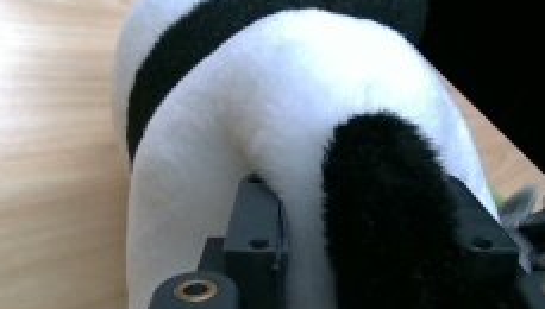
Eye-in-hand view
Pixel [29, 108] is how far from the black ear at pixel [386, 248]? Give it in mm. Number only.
259
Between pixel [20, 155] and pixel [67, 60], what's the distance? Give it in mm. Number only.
91
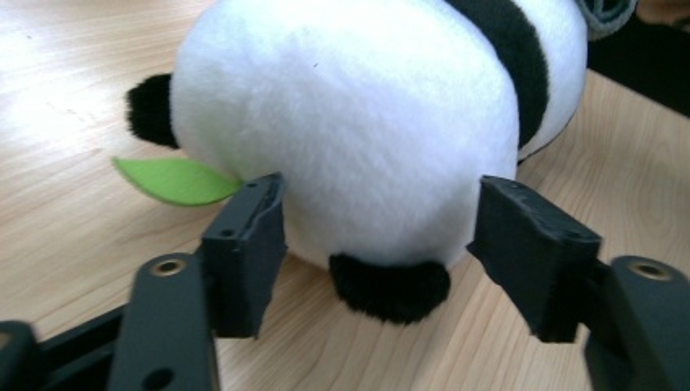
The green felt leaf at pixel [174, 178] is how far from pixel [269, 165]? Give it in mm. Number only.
39
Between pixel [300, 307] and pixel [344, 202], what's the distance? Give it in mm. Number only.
63
